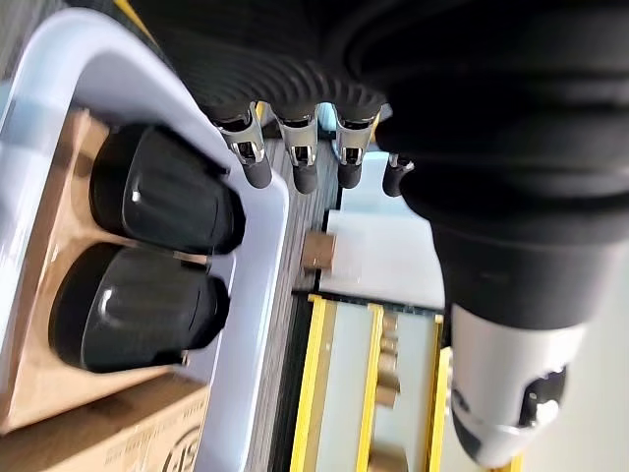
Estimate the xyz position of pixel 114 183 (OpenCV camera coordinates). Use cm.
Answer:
(-17.4, -5.9, 25.9)

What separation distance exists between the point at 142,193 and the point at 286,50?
0.875ft

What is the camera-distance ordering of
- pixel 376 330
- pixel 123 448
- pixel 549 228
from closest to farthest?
pixel 549 228 → pixel 123 448 → pixel 376 330

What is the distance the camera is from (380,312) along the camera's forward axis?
4.866 ft

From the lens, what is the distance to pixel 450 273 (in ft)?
0.218

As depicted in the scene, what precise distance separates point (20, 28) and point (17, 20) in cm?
1.1

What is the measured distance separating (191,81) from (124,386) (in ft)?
1.219

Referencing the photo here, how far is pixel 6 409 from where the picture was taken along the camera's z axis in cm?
23.0

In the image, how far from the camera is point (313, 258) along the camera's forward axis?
164.4cm

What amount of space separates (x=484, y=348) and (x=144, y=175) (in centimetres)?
30.8

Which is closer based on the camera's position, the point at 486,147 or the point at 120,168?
the point at 486,147

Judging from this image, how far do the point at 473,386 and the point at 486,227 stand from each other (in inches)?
1.56

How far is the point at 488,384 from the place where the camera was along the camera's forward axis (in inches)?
2.66

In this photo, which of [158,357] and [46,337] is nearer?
[46,337]

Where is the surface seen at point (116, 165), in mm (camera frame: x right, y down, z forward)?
(-174, -75, 262)

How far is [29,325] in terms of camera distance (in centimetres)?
23.7

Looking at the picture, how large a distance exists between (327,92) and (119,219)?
0.255m

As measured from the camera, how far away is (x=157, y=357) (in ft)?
1.152

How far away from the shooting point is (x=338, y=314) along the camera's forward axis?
1.625 metres

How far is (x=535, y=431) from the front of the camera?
0.069m

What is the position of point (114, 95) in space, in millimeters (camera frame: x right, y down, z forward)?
(-184, -140, 273)

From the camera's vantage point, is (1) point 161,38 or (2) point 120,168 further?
(2) point 120,168

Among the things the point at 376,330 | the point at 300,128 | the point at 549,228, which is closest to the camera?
the point at 549,228
